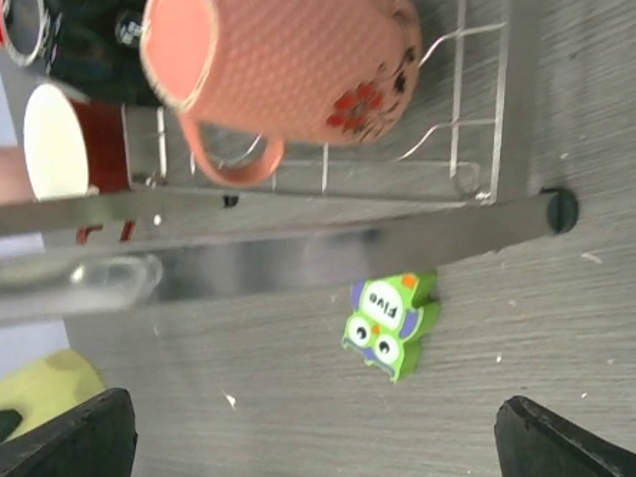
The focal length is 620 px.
Input: Taking error as where the robot ended minus where it should be, in image x increasing rightward: if it should be at the green owl packet at pixel (394, 315) but ended at the salmon mug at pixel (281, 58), is the error negative or positive?
A: negative
B: positive
Output: A
Input: Does a push to the left in the image carry the green owl packet at pixel (394, 315) away from or toward the salmon mug?
A: away from
B: toward
Output: B
